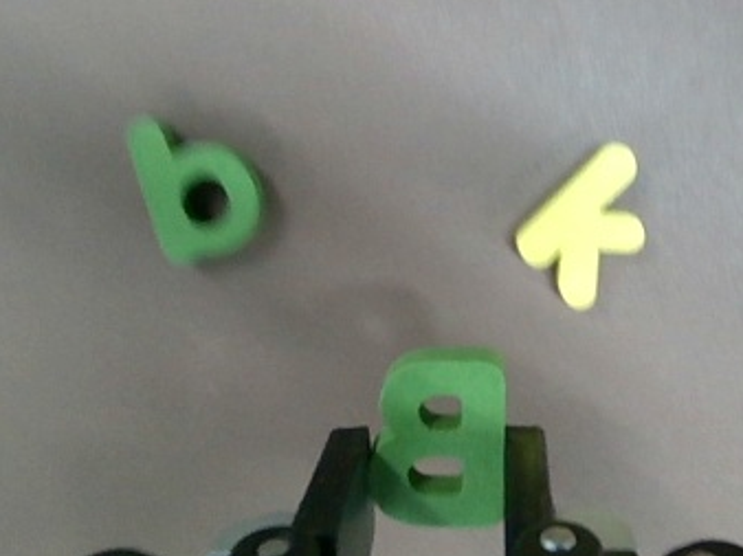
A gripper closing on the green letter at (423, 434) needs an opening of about 2.3 cm.
